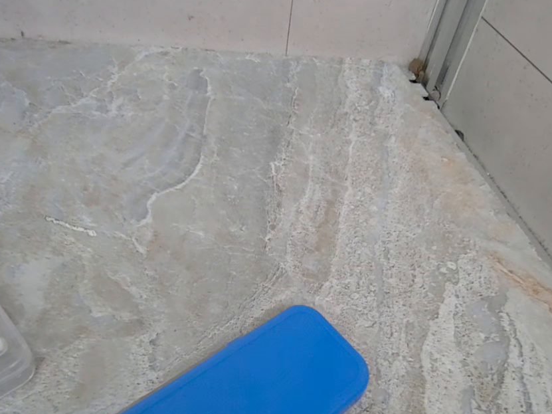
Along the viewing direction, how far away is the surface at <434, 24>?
0.462 metres

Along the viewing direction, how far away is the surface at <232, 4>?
0.427 metres

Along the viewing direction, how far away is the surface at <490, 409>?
0.193 metres

